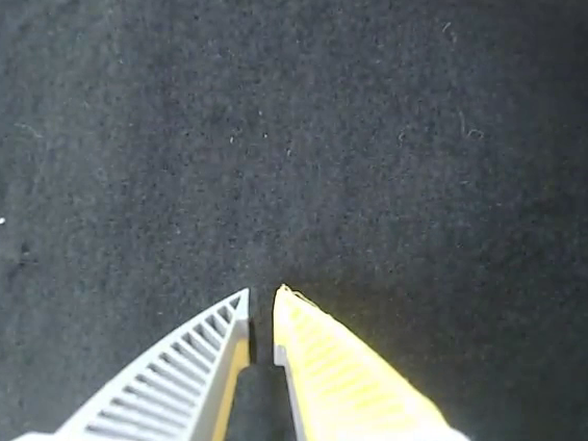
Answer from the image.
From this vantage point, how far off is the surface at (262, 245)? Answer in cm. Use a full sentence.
Relative to the camera, the surface at (262, 245) sits at a depth of 14 centimetres.
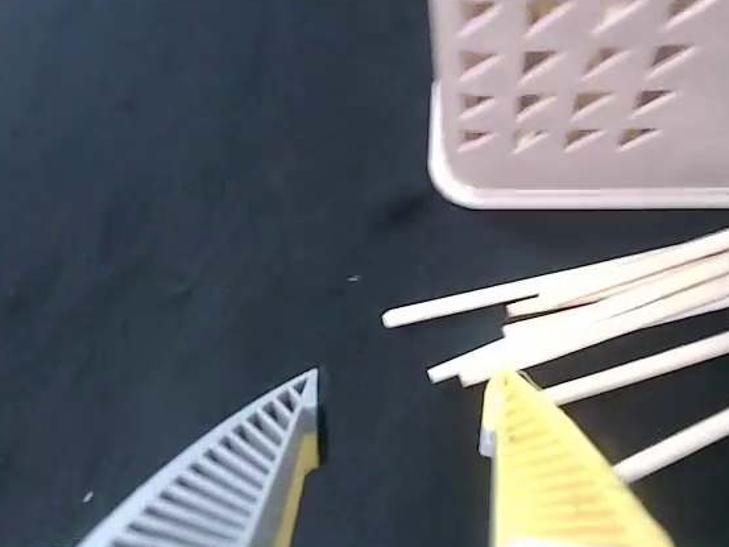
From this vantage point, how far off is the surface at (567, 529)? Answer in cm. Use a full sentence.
Relative to the camera, the surface at (567, 529) sits at a depth of 8 centimetres.
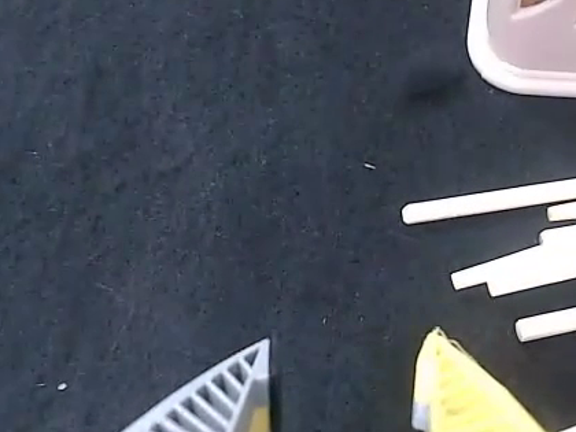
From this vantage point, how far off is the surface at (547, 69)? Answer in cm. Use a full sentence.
Relative to the camera, the surface at (547, 69) sits at a depth of 18 centimetres.
